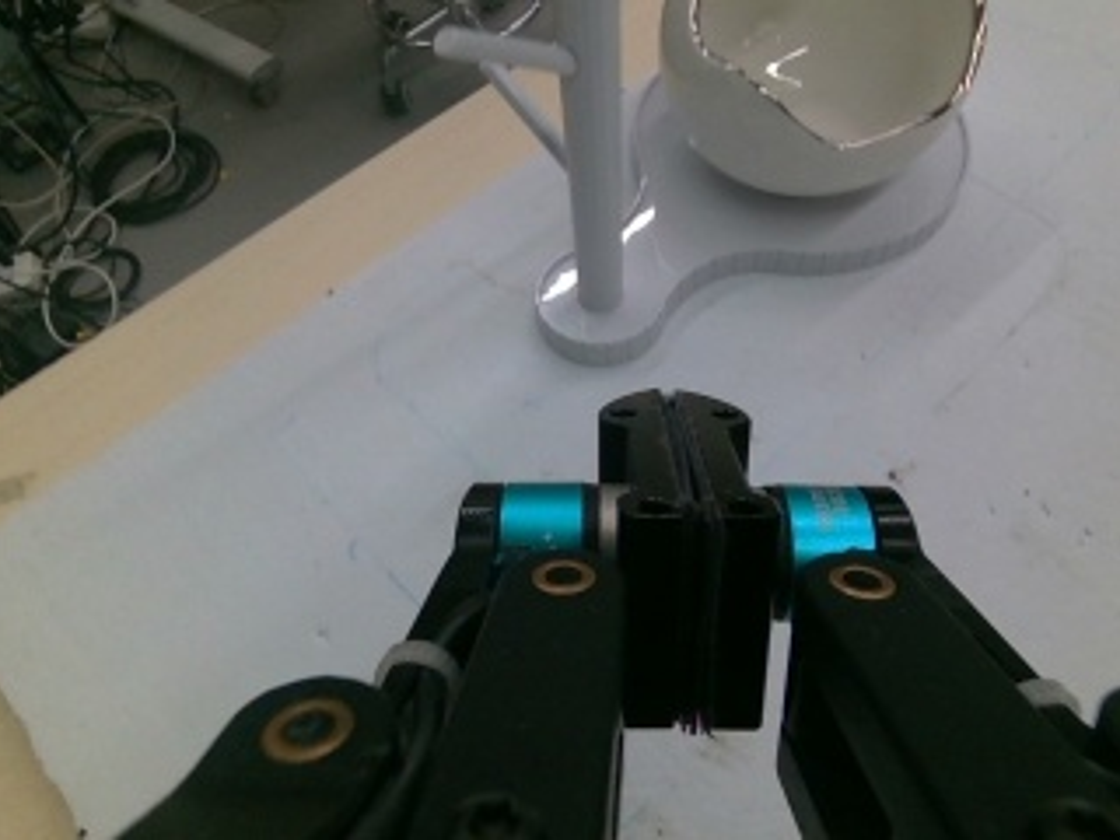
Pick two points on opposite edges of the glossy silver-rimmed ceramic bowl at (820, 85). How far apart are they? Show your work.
Physical size ≈ 11.9 cm
Opposite edges: (673, 98), (960, 98)
Size in the image = 960 - 673 = 287 px
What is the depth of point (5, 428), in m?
0.361
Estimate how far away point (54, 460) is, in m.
0.351
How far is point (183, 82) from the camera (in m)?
1.474
